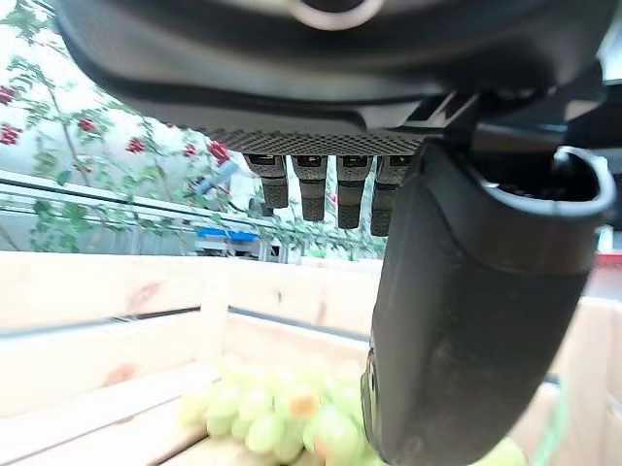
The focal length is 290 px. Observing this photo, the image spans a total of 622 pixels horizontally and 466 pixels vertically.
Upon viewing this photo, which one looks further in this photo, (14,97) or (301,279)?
(14,97)

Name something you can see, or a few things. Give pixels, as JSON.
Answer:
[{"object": "grapes", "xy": [283, 416]}]

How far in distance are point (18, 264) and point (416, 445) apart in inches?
13.26

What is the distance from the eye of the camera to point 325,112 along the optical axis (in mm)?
58

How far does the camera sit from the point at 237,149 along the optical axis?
0.085m

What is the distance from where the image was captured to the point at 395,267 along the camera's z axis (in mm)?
70

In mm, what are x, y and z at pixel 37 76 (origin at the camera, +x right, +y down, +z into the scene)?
(-836, -480, 840)

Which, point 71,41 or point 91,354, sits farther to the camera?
point 91,354

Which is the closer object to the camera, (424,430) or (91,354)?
(424,430)

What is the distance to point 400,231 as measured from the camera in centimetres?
6.7

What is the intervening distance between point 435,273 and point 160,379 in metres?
0.385

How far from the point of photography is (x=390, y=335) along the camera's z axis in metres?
0.072

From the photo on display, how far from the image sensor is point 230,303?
1.352ft

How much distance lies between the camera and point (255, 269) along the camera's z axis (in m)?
0.398

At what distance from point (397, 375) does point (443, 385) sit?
11 mm

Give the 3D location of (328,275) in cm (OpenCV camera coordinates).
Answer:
(0.3, 3.8, 34.6)

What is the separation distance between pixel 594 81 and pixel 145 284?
400 mm

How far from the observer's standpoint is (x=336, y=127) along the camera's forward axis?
0.207 ft
